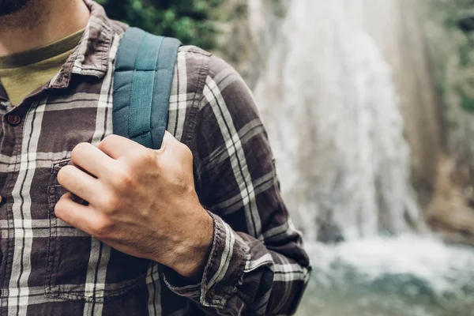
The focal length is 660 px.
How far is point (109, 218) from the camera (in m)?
0.564
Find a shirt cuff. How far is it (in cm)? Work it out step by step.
Position in the image: (214, 269)
Opposite edges: (189, 298), (241, 238)
Apparent size = sqrt((241 - 189)**2 + (298 - 238)**2) = 79 px
True size ~ 7.7 cm
Depth = focal length * true size / apparent size = 660 * 7.7 / 79 = 64.3 cm
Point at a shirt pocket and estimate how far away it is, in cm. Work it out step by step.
Position in the image: (85, 259)
Opposite edges: (47, 188), (115, 295)
Apparent size = sqrt((115 - 47)**2 + (295 - 188)**2) = 127 px
True size ~ 12.2 cm
Depth = focal length * true size / apparent size = 660 * 12.2 / 127 = 63.4 cm
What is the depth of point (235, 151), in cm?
68.9
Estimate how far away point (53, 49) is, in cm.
70.1
